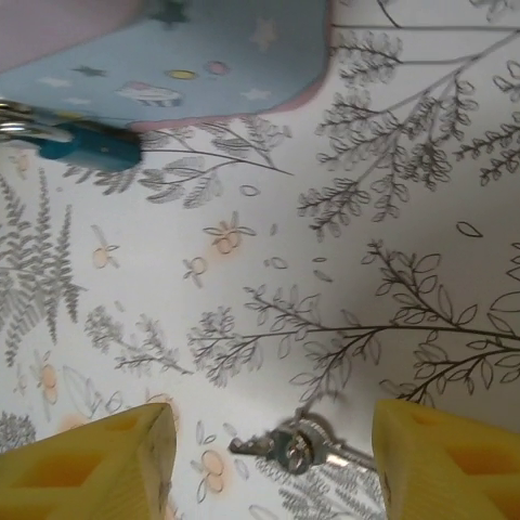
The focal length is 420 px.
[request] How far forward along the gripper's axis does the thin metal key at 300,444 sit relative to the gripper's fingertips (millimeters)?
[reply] 15 millimeters
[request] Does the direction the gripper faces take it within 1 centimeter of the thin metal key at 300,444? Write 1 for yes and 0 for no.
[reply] 0
